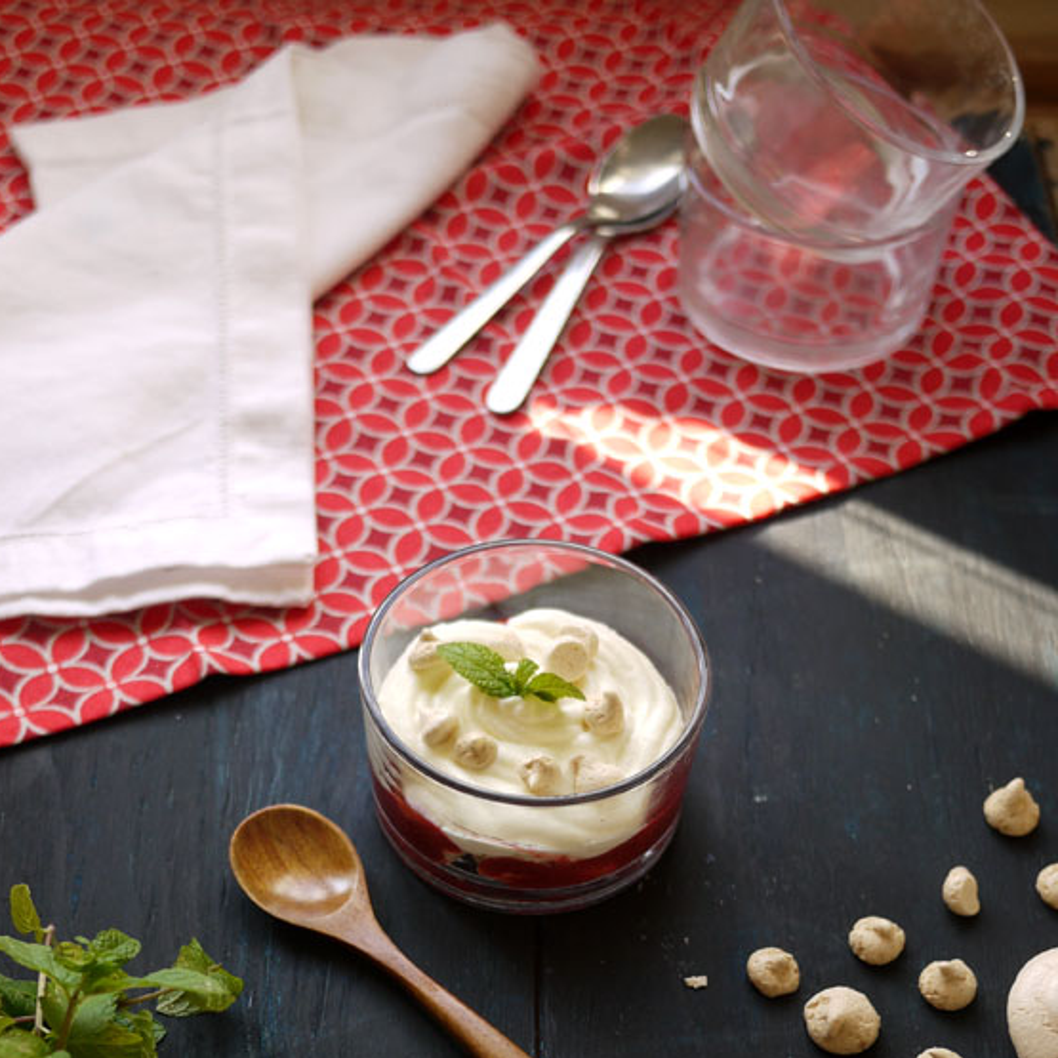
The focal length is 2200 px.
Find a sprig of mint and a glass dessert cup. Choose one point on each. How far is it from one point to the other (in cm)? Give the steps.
Sprig of mint: at (50, 1057), depth ≈ 48.9 cm
Glass dessert cup: at (511, 824), depth ≈ 54.4 cm
Offset in the image plane ≈ 11.5 cm
Depth offset = 54.4 - 48.9 = 5.5 cm
Straight-line distance = sqrt(offset in the image plane^2 + depth offset^2) = sqrt(11.5^2 + 5.5^2) = 12.7 cm
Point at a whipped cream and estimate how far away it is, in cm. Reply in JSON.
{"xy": [534, 732], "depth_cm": 55.8}
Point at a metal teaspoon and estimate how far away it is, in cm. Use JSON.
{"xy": [586, 264], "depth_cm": 71.8}
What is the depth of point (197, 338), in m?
0.682
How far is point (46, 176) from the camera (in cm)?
72.7
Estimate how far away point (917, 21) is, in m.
0.671
